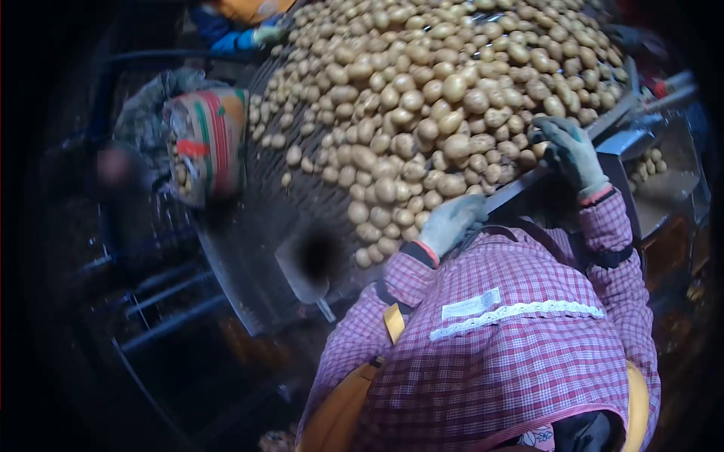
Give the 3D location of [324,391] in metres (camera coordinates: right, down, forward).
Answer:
(-0.054, 0.171, 0.200)

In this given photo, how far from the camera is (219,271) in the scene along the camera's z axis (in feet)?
3.814

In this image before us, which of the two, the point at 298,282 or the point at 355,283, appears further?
the point at 298,282

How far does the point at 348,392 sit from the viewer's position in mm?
200

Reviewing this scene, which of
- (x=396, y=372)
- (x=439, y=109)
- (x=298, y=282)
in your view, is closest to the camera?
(x=396, y=372)

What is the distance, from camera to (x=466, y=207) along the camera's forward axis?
363 mm

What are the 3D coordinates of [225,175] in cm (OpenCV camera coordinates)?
(-52.7, -20.0, 67.7)

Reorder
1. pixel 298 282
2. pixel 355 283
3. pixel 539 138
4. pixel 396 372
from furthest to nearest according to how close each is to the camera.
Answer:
pixel 298 282, pixel 355 283, pixel 539 138, pixel 396 372

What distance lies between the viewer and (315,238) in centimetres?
73.5

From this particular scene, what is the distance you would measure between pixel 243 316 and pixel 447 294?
51.13 inches

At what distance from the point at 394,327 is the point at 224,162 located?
745 millimetres

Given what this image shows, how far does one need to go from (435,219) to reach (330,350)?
273 mm

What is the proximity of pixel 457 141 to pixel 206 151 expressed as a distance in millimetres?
712

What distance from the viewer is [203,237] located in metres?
1.154

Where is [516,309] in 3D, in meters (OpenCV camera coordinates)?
(0.130, 0.072, 0.176)

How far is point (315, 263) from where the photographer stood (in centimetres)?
74.2

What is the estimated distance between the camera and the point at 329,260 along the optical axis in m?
0.717

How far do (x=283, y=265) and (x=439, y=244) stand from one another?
0.628 m

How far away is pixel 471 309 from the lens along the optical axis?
8.58 inches

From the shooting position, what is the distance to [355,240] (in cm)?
68.1

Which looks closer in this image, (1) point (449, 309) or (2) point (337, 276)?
(1) point (449, 309)

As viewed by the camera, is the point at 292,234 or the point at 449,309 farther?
the point at 292,234

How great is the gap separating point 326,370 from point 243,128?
83.8cm
